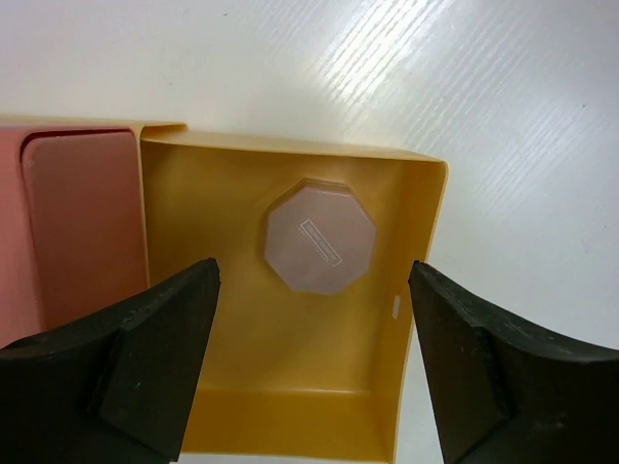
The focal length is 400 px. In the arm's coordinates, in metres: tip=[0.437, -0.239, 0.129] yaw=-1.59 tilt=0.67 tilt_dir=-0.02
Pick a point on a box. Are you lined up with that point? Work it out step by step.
Box: pixel (301, 376)
Where the gripper would land if lowered straight down: (319, 222)
Gap right in the image ~ -0.017 m
Gap up in the image ~ -0.121 m
Image right, in the arm's axes = (cos(yaw), sin(yaw)) = (cos(-1.59), sin(-1.59)) = (-0.019, -1.000)
Image up, in the arm's axes = (-sin(yaw), cos(yaw)) = (1.000, -0.019)
Move = gap right * image right + gap up * image up = -0.017 * (-0.019, -1.000) + (-0.121) * (1.000, -0.019) = (-0.121, 0.019) m
New position = tip + move = (0.437, -0.239) + (-0.121, 0.019) = (0.316, -0.220) m
Distance to move = sqrt((-0.121)**2 + 0.019**2) = 0.122 m
Lined up (within 0.02 m)? 0.122 >= 0.02, so no
